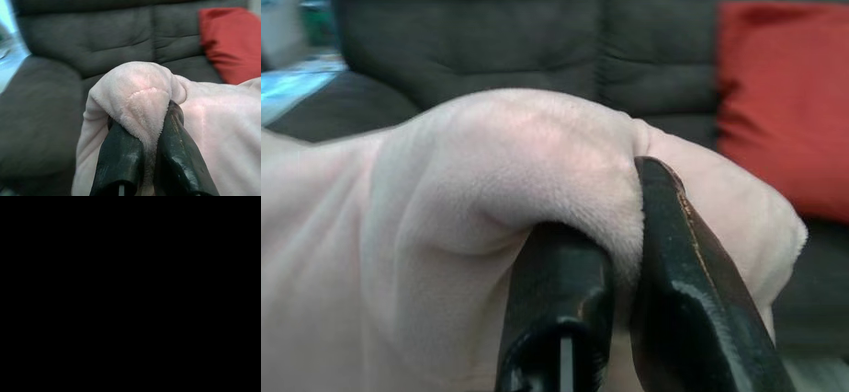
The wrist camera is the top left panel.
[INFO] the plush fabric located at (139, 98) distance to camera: 62 millimetres.
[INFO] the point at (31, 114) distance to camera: 475 millimetres.
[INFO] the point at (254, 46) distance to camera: 782 millimetres.
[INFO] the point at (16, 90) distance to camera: 562 millimetres.
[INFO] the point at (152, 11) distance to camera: 890 millimetres.
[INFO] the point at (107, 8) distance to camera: 825 millimetres.
